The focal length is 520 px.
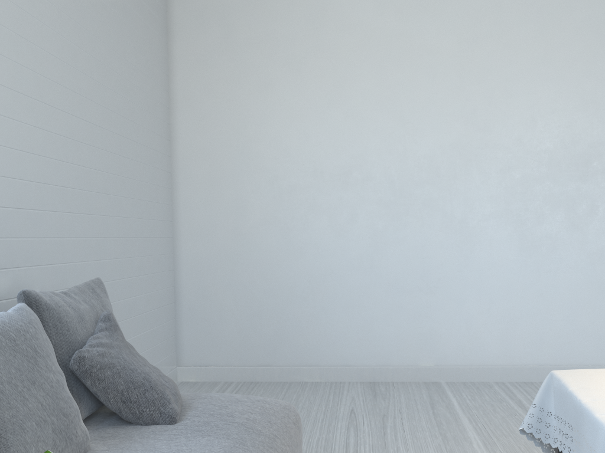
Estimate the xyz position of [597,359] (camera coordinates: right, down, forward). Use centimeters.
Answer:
(247, 104, 438)

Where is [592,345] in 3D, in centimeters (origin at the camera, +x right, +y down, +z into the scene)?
(243, 92, 439)

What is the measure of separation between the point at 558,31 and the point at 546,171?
1191 millimetres

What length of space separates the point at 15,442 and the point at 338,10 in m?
4.21

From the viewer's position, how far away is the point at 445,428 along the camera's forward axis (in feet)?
11.2

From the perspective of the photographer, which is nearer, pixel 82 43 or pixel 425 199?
pixel 82 43

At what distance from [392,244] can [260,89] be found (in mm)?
1816

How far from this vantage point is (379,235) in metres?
4.58

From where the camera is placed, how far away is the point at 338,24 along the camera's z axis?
4626 mm

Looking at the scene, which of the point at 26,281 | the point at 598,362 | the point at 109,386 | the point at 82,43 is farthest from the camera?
the point at 598,362

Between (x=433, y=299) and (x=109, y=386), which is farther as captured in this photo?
(x=433, y=299)

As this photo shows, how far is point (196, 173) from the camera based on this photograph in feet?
15.6

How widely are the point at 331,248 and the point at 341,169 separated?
70cm

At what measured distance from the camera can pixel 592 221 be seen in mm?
4389

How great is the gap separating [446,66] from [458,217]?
4.28 ft

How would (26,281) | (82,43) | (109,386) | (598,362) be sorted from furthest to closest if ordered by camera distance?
(598,362)
(82,43)
(26,281)
(109,386)

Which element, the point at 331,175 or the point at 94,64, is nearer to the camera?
the point at 94,64

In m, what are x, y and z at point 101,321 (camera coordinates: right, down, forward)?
(-0.90, 0.38, 2.33)

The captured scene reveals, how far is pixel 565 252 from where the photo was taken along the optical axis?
4.41 metres

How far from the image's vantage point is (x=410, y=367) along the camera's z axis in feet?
14.9

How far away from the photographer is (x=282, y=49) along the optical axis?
15.3 feet

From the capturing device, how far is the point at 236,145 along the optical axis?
15.5 ft

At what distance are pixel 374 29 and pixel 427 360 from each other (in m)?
2.93
